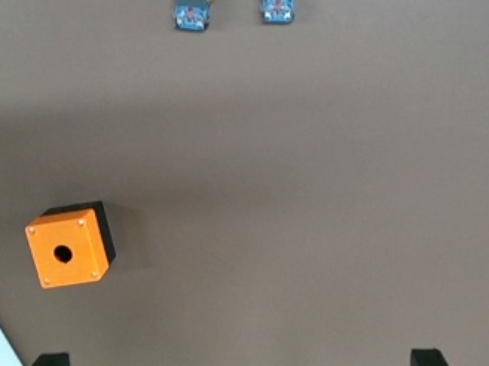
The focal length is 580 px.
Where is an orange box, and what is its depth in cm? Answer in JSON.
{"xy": [70, 238], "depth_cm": 65.5}
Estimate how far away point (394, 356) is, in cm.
75.2
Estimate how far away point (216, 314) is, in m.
0.744
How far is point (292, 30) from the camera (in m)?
0.655
